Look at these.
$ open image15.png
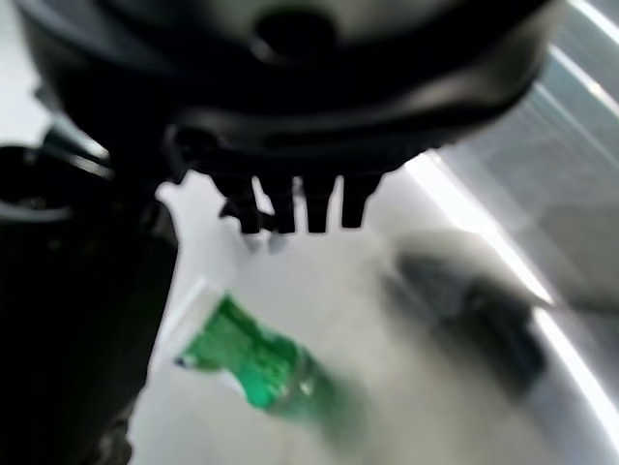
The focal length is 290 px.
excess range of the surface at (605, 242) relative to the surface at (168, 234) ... 0.06m
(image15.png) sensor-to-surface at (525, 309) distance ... 0.13m
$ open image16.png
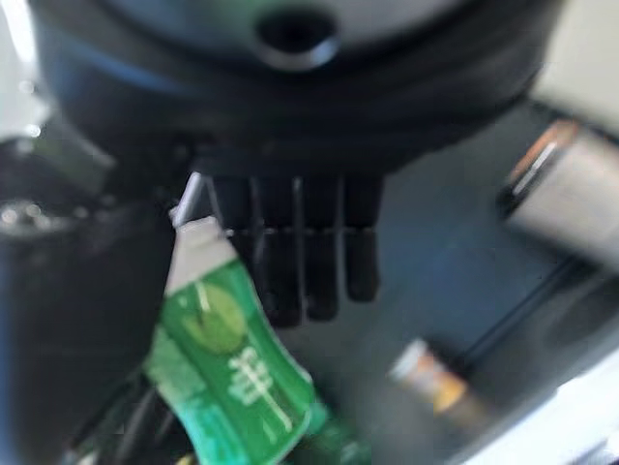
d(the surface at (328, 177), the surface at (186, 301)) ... 0.06m
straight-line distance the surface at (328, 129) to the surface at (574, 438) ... 0.26m
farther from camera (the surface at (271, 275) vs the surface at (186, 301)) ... the surface at (271, 275)
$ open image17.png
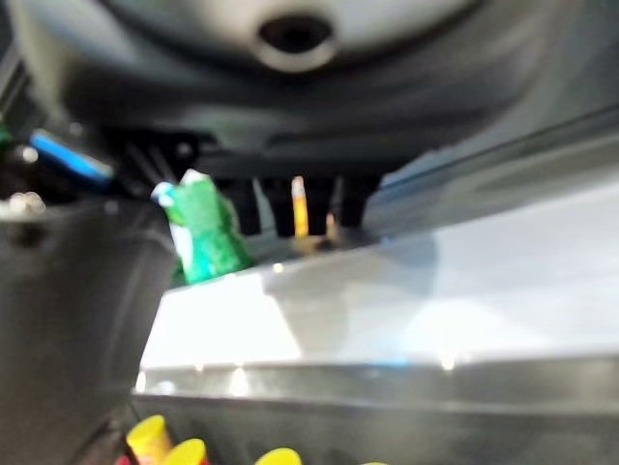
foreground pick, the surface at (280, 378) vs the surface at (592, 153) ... the surface at (280, 378)
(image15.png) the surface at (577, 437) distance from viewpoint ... 0.11m
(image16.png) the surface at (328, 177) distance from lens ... 0.09m
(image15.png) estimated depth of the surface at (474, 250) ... 0.16m
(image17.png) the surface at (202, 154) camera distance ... 0.07m
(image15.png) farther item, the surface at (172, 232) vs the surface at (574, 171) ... the surface at (574, 171)
